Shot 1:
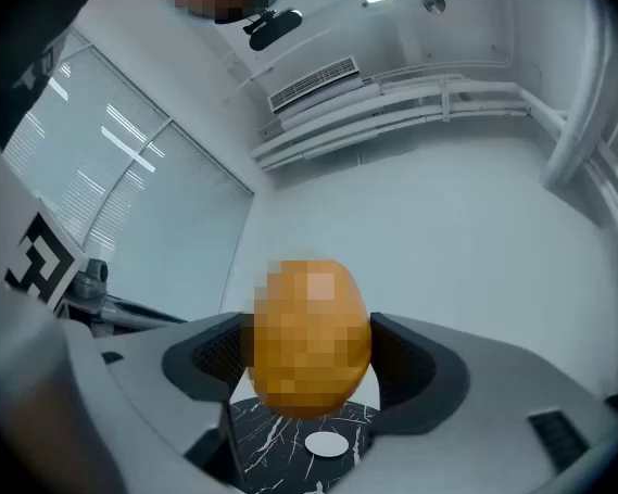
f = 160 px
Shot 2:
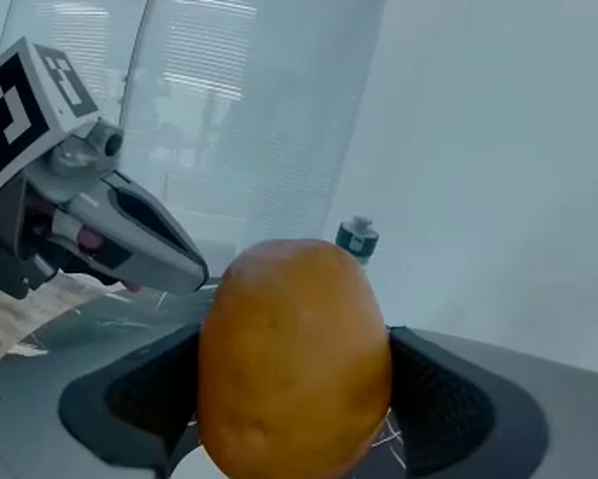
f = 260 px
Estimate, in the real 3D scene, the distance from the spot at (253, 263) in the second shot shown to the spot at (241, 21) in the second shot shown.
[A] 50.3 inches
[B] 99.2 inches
[A] 50.3 inches
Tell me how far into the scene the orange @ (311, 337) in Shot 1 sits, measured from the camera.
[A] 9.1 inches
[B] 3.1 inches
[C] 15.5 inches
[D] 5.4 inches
[B] 3.1 inches
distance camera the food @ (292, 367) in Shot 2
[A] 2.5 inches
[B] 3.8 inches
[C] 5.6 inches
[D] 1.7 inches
[A] 2.5 inches
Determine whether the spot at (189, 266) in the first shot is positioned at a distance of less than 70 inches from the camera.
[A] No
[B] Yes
[B] Yes
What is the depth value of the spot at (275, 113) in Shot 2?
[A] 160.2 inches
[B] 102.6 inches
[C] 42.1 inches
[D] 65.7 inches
[C] 42.1 inches
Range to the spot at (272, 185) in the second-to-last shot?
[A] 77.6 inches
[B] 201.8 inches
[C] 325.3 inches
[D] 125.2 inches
[A] 77.6 inches
